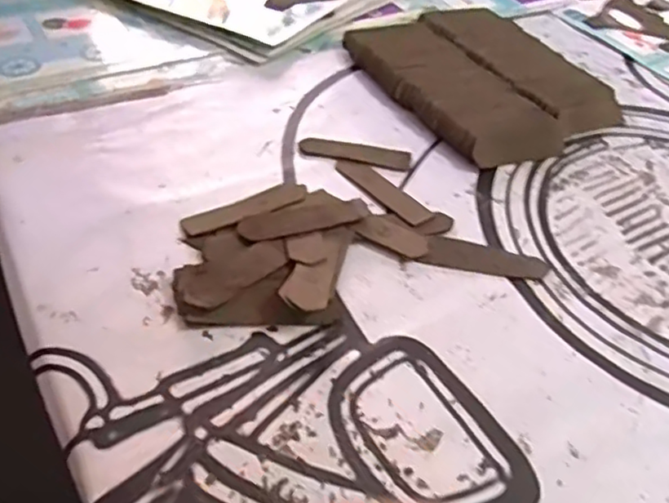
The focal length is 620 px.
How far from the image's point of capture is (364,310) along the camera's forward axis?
43.0 centimetres

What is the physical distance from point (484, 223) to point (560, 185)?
0.309 ft

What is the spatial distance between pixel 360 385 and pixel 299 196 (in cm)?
17.8

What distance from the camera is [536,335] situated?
42.6cm

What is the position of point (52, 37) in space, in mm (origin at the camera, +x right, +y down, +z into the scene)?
(-296, -225, 650)

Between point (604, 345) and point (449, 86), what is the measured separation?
0.296 metres

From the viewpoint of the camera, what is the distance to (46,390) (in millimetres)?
373

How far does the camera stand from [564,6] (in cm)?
82.0

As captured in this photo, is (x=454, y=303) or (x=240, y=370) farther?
(x=454, y=303)

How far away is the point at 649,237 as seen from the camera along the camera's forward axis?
1.667 feet

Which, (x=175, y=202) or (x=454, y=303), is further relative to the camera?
(x=175, y=202)

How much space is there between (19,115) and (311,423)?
38.7cm

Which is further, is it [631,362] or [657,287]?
[657,287]

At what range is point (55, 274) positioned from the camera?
425mm

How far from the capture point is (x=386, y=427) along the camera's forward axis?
370 millimetres

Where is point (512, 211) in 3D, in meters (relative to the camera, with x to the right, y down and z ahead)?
(0.149, -0.033, 0.519)

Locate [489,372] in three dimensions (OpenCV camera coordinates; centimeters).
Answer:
(10.1, 7.9, 40.2)

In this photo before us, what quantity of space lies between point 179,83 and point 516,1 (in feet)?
1.593

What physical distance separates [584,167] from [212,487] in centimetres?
43.0

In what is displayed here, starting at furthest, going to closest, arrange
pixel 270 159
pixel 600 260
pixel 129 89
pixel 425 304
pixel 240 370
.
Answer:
pixel 129 89, pixel 270 159, pixel 600 260, pixel 425 304, pixel 240 370

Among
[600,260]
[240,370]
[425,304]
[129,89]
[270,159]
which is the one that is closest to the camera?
[240,370]

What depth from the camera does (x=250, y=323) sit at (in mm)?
412

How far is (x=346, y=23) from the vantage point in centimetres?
72.0
